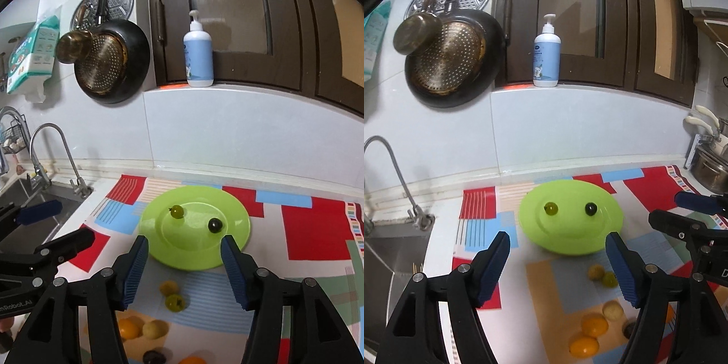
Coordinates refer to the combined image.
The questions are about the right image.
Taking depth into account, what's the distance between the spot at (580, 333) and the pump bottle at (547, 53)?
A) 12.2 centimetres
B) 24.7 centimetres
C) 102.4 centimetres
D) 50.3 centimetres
D
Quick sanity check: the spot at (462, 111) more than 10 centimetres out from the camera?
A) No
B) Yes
B
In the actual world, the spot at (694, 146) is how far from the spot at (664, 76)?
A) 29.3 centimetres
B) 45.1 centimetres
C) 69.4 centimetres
A
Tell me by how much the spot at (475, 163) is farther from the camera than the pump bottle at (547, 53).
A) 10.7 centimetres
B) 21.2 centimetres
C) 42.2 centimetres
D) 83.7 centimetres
A
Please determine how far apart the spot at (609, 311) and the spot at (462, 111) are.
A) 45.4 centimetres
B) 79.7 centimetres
A
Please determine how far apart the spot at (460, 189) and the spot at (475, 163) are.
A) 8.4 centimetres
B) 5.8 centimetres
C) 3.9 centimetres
A
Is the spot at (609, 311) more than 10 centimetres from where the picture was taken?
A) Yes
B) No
A
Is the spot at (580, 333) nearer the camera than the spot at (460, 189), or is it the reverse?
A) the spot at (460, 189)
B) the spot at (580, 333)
B
